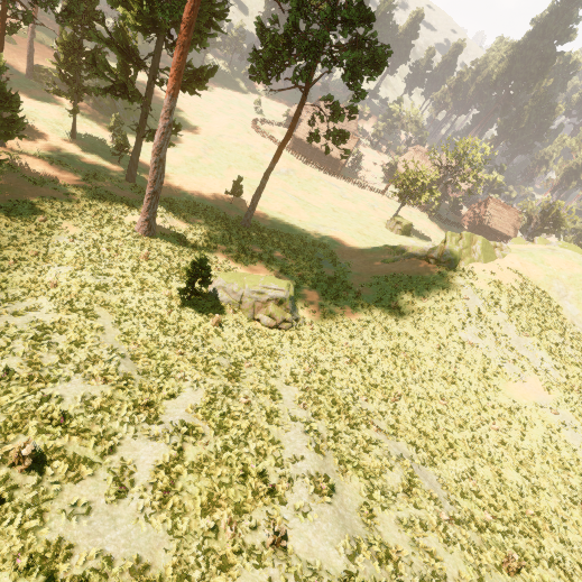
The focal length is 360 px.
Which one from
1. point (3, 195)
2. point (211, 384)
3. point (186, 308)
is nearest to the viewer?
point (211, 384)

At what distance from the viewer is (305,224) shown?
146ft

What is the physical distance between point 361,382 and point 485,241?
2193 cm

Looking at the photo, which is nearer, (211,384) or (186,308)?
(211,384)

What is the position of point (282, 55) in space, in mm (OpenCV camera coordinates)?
(-682, -16576, 24064)

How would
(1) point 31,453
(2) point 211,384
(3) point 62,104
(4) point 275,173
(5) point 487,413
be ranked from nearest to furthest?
(1) point 31,453, (2) point 211,384, (5) point 487,413, (3) point 62,104, (4) point 275,173

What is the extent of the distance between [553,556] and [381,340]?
1262cm

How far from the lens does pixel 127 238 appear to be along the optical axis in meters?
25.9

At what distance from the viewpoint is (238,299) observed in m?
22.9

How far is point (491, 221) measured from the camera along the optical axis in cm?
7864

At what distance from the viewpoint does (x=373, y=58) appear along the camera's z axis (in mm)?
25012

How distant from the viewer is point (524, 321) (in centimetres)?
2810

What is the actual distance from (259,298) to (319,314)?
5.27m

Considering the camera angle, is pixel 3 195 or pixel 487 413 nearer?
pixel 487 413

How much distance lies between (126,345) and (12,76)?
5084 centimetres

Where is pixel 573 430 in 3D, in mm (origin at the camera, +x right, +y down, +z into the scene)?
(15761, 7680, 21829)

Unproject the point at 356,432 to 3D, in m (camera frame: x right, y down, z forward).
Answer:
(2.84, 6.26, 16.83)

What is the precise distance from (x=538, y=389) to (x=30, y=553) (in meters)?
26.5

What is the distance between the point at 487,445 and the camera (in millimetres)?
19975

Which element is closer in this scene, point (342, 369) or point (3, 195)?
point (342, 369)

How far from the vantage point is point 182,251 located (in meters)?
27.1

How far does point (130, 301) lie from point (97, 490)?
11.4 metres

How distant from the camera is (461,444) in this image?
19.5 meters
